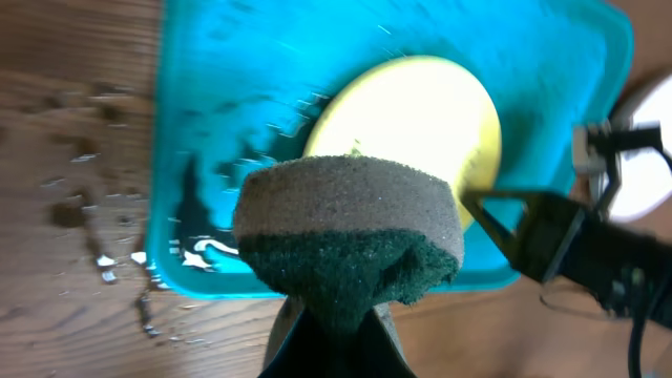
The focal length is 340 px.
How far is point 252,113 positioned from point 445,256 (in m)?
0.19

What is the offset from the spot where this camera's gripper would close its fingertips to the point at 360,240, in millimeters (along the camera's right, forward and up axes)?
(6, -22, 23)

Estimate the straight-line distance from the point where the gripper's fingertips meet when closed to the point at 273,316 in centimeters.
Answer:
24.8

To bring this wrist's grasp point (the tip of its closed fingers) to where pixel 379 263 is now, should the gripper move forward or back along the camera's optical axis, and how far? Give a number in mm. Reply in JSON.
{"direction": "back", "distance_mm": 19}

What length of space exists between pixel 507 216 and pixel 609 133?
131mm

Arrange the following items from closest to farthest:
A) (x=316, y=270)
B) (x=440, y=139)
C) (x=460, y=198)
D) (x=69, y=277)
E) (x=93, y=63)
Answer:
(x=316, y=270)
(x=93, y=63)
(x=69, y=277)
(x=440, y=139)
(x=460, y=198)

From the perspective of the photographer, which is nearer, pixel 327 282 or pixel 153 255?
pixel 327 282

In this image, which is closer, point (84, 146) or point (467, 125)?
point (84, 146)

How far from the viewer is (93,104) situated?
0.20m

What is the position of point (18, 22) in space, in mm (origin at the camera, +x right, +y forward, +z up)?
(-167, 177, 88)

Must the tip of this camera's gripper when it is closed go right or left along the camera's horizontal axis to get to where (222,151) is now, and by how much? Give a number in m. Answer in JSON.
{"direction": "left", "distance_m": 0.080}

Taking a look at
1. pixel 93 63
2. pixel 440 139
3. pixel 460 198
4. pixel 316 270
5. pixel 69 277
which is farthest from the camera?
pixel 460 198

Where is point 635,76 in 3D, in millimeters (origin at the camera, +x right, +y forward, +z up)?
(326, 369, 124)

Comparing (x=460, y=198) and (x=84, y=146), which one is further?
(x=460, y=198)

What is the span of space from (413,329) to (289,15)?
0.36 meters

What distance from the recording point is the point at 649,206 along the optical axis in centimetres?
45.1

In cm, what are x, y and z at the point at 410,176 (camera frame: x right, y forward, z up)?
(1.8, 8.5, 0.3)

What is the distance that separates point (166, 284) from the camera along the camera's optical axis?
253mm

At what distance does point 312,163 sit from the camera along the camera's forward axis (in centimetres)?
8.0

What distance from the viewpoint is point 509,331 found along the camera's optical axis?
492 millimetres

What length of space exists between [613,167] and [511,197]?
73 mm

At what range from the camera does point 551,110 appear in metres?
0.34

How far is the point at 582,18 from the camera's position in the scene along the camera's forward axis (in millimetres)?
301

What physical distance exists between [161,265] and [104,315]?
65 mm

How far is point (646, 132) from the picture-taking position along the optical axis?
0.806 feet

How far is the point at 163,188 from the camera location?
0.766 feet

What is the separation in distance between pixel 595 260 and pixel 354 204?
25.3cm
